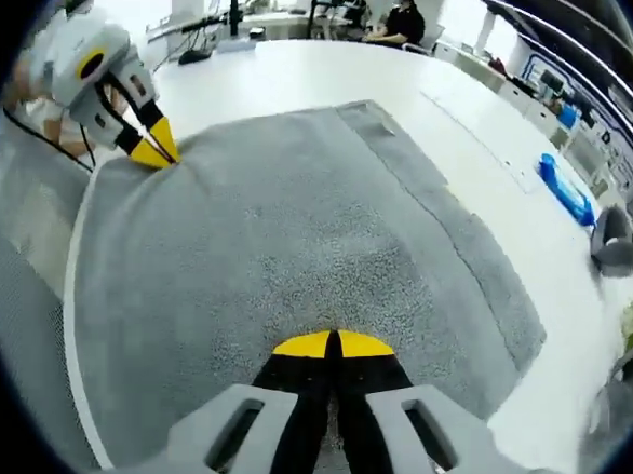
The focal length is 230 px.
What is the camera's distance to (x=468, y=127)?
11.36 inches

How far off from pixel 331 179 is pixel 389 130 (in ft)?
0.402

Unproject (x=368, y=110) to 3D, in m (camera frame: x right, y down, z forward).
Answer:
(0.069, -0.169, 0.266)

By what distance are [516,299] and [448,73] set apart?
2.593 ft

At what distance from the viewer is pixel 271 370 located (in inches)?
2.74

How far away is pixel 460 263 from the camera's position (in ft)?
0.494

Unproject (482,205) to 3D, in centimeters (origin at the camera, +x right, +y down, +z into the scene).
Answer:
(17.1, -3.1, 18.9)

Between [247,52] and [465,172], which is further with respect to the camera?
[247,52]

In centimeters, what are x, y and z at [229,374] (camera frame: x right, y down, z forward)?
(-4.9, 7.6, 10.4)

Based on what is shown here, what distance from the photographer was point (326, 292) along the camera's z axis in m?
0.135

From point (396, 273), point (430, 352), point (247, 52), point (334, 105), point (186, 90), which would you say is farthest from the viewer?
point (247, 52)

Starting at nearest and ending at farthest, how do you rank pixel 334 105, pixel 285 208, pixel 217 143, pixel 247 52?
1. pixel 285 208
2. pixel 217 143
3. pixel 334 105
4. pixel 247 52

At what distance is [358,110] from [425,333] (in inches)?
10.50

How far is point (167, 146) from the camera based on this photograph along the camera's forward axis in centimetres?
17.0

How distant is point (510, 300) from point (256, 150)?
266mm

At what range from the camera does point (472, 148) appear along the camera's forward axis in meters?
0.251

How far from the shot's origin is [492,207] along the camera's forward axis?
189mm

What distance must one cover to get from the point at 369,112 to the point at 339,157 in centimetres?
11.6

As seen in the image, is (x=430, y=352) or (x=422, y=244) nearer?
(x=430, y=352)

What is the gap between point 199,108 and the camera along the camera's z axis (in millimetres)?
255

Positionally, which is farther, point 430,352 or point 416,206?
point 416,206

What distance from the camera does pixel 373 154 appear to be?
211 mm

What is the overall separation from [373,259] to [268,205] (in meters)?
0.085
